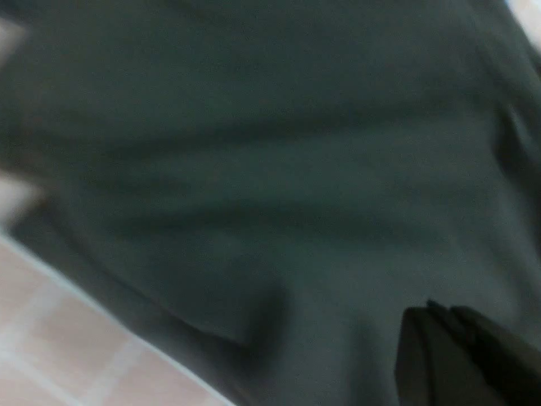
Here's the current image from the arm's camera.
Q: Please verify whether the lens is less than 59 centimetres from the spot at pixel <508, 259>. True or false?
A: true
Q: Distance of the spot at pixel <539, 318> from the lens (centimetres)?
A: 26.1 centimetres
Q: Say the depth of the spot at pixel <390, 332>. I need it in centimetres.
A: 24.2 centimetres
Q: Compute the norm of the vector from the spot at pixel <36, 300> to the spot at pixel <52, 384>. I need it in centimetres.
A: 3.9 centimetres
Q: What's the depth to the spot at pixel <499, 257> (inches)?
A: 10.3 inches
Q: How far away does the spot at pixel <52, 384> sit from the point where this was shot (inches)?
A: 9.0 inches
